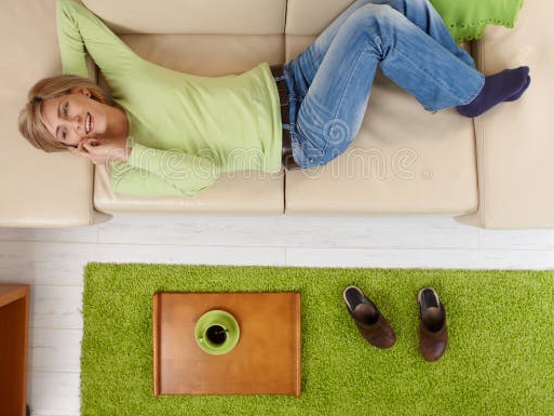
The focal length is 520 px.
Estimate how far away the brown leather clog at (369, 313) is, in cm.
202.5
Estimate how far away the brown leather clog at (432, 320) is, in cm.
202.5
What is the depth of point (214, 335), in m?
1.916
